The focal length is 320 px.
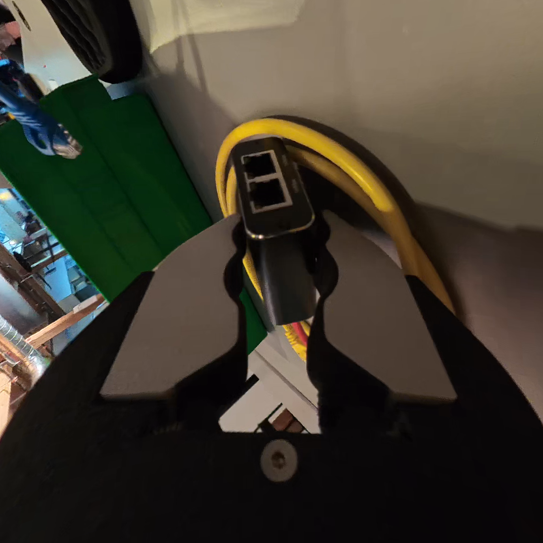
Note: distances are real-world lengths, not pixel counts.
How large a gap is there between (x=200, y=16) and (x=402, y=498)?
6.51 inches

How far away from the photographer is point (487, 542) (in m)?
0.045

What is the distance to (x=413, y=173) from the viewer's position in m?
0.092

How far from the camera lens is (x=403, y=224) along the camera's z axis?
9.9cm

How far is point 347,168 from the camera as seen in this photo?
0.100 metres

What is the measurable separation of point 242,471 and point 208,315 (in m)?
0.037

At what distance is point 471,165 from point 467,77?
0.070ft

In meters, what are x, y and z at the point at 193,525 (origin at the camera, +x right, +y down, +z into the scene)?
(-0.010, 0.033, 0.047)

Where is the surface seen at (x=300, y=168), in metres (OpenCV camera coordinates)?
(0.013, -0.046, 0.135)

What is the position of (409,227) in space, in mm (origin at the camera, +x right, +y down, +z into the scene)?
(48, -16, 106)

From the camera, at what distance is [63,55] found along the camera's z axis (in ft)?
1.167

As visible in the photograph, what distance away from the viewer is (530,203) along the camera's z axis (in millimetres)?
72

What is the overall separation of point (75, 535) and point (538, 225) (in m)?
0.105

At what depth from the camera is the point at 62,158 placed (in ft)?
0.655

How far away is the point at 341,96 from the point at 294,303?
0.077 meters

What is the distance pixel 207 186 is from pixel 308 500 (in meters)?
0.223

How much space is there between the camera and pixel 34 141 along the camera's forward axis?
0.504 ft

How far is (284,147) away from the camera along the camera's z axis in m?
0.116
